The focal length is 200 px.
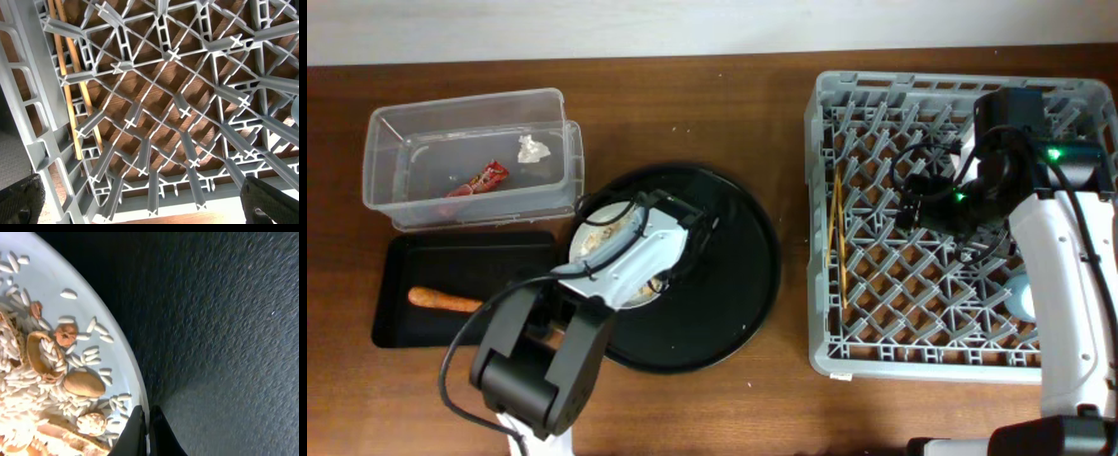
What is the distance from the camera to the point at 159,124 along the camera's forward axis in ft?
0.915

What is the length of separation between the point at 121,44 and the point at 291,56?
200mm

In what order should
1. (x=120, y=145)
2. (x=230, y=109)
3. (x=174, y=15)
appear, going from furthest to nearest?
(x=120, y=145) > (x=230, y=109) > (x=174, y=15)

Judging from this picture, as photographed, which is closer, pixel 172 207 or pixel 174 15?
pixel 174 15

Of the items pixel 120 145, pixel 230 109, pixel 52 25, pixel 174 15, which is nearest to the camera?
pixel 52 25

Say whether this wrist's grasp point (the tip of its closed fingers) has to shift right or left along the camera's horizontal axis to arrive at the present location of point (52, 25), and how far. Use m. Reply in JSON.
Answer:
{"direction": "left", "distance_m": 0.085}

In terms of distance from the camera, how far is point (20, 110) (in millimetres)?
192

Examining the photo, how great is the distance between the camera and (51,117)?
0.235m

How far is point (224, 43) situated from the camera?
19.4 centimetres

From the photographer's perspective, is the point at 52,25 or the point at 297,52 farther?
the point at 297,52

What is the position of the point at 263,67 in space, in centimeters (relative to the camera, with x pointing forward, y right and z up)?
(25.2, 13.8, 5.5)

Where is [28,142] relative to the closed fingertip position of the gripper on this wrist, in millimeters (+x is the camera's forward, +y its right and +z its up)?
(102, -117, 4)

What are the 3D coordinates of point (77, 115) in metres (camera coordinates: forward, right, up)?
(0.276, -0.099, -0.006)

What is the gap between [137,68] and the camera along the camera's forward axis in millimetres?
265

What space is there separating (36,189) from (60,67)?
0.209m

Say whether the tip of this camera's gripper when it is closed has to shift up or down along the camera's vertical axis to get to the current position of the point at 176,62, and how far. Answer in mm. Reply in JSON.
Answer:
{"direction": "up", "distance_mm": 98}

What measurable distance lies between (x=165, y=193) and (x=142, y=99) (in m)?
0.149

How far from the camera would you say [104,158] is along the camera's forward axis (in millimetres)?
253

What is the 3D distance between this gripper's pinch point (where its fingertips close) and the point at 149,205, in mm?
150

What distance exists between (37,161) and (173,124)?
0.580 ft

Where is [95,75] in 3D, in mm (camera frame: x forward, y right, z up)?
(261, -70, 48)

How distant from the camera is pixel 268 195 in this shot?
7.7 cm

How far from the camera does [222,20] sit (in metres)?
0.248

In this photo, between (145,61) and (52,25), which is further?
(145,61)

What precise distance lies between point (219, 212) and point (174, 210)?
8.4 centimetres

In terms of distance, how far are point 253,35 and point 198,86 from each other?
0.282 ft

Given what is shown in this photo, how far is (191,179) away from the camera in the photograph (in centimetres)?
26.0
